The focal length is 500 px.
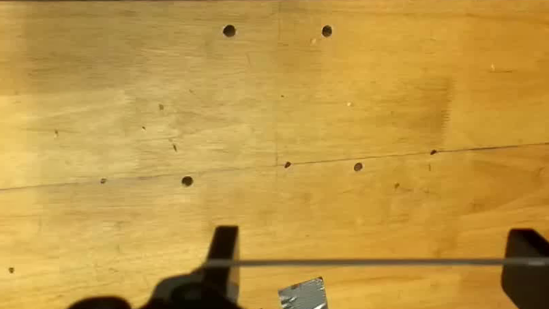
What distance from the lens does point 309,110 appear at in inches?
17.27

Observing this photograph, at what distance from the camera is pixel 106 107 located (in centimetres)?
39.7

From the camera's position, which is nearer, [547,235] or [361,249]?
[361,249]

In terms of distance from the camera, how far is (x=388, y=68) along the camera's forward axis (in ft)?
1.45

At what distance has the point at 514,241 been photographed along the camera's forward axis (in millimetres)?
154

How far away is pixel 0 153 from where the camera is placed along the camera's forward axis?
39.1 centimetres

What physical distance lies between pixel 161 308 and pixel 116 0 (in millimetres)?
308

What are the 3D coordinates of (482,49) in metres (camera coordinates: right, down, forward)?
(0.188, -0.095, 0.456)

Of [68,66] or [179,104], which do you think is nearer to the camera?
[68,66]

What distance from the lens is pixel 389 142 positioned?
0.47 metres

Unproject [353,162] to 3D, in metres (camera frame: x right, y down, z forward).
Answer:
(0.074, 0.008, 0.470)

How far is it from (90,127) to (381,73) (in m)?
0.25

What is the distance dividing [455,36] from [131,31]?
27.4 centimetres

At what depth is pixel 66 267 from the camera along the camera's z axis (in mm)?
441

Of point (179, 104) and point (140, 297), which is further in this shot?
point (140, 297)

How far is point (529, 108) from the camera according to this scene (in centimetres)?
49.4

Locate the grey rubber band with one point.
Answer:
(369,262)

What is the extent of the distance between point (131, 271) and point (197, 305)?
0.38 metres
